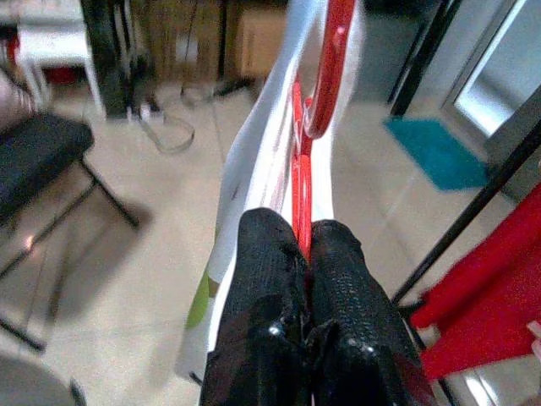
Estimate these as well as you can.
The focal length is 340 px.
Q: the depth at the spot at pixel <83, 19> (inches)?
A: 50.5 in.
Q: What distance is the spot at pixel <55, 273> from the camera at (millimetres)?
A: 940 mm.
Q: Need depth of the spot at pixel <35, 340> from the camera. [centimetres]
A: 82.9 cm.
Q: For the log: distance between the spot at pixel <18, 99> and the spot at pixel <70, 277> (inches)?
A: 18.9 in.
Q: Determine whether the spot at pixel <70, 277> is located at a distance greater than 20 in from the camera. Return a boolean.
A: True
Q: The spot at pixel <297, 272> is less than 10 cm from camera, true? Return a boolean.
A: True
